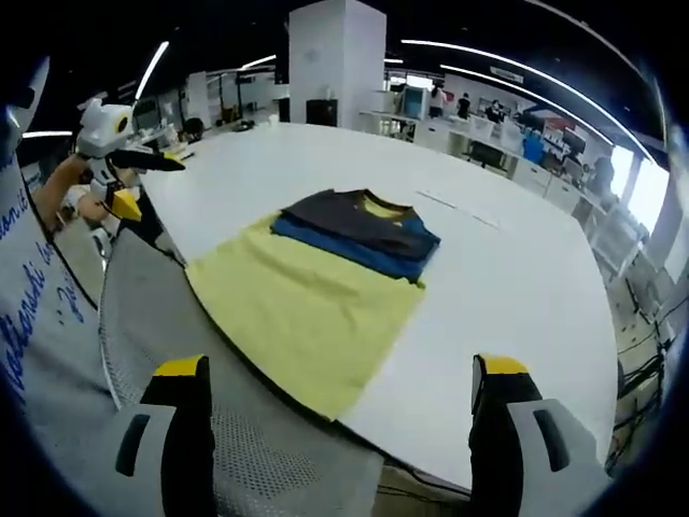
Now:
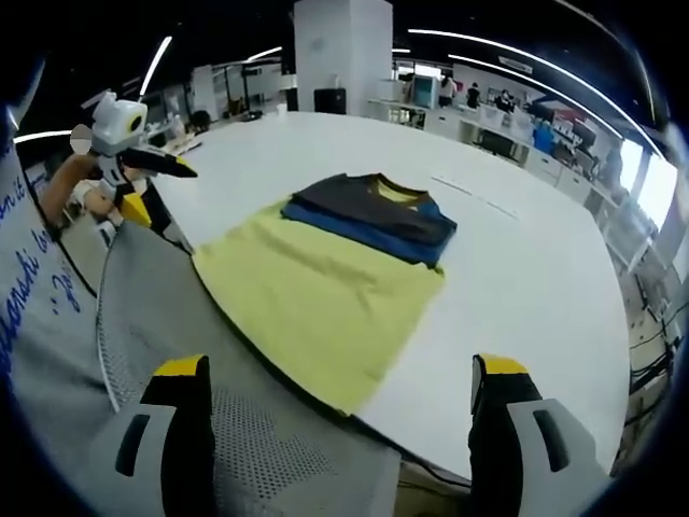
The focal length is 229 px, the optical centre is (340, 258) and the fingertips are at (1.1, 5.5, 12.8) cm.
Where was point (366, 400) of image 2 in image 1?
[350, 406]
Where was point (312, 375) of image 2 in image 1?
[299, 383]
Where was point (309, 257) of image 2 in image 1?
[296, 272]
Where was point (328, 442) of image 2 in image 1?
[314, 445]
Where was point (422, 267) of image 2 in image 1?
[404, 282]
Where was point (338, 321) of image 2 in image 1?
[323, 333]
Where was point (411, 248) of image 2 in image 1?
[394, 263]
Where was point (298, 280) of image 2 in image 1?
[286, 294]
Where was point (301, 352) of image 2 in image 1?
[289, 362]
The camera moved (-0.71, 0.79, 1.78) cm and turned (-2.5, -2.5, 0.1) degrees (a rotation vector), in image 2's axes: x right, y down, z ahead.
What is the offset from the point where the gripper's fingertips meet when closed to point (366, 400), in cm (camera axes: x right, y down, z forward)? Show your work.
In image 1: (350, 406)
Lens distortion: too large to triangulate
Depth ≈ 20.4 cm
Right of the camera ≈ 2.7 cm
Down from the camera ≈ 14.7 cm
From the fingertips = (right, down, depth) − fingertips = (2.7, 14.7, 20.4) − (1.1, 5.5, 12.8) = (1.6, 9.2, 7.6) cm
Between the fingers? no
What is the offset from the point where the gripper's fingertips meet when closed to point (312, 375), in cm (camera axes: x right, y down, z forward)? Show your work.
In image 1: (299, 383)
Lens distortion: too large to triangulate
Depth ≈ 22.1 cm
Right of the camera ≈ -3.0 cm
Down from the camera ≈ 12.5 cm
From the fingertips = (right, down, depth) − fingertips = (-3.0, 12.5, 22.1) − (1.1, 5.5, 12.8) = (-4.1, 7.0, 9.3) cm
Between the fingers? no
